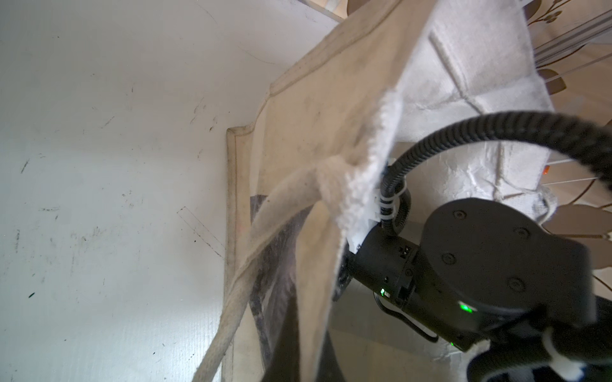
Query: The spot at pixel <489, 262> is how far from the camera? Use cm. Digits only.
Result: 10.1
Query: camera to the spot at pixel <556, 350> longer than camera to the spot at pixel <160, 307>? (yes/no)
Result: no
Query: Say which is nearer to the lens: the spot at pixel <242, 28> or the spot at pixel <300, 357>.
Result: spot at pixel <300, 357>
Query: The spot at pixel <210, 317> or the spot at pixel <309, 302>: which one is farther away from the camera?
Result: spot at pixel <210, 317>
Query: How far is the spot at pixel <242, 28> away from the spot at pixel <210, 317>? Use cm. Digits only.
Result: 41.3
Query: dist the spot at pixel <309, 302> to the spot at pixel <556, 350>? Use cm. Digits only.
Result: 11.6
